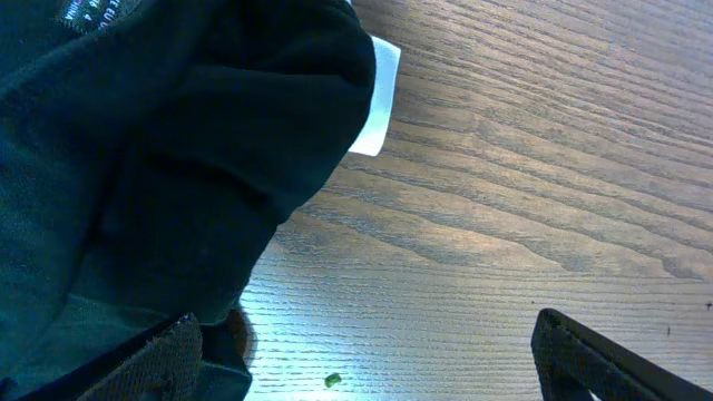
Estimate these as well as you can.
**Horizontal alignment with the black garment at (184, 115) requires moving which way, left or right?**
left

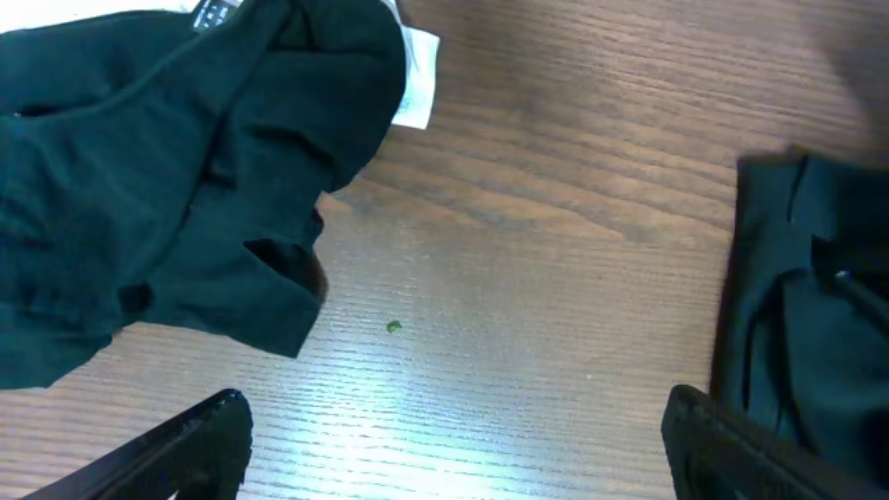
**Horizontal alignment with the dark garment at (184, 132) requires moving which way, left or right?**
left

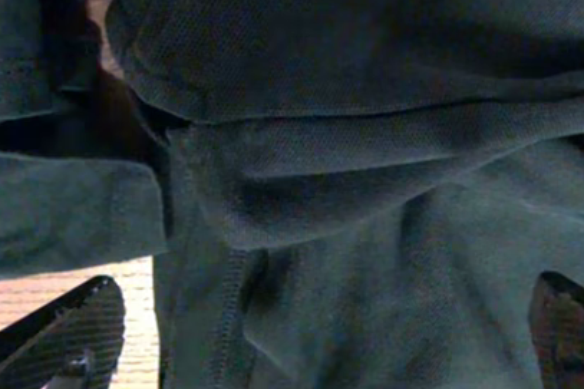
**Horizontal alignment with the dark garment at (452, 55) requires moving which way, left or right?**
right

